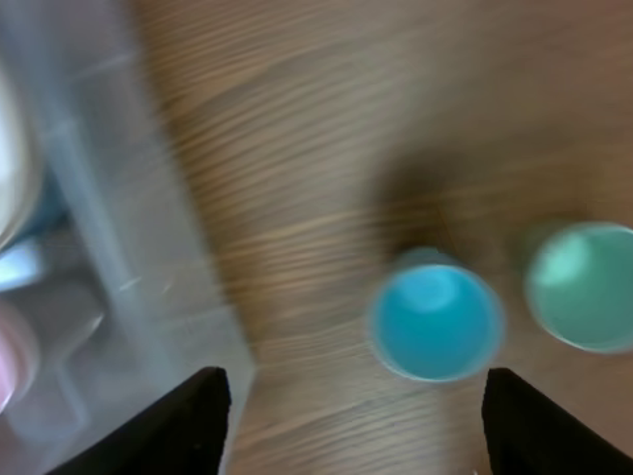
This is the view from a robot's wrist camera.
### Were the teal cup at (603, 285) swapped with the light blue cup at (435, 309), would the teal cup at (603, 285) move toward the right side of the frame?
No.

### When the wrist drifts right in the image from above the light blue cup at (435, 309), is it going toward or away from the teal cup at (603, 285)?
Toward.

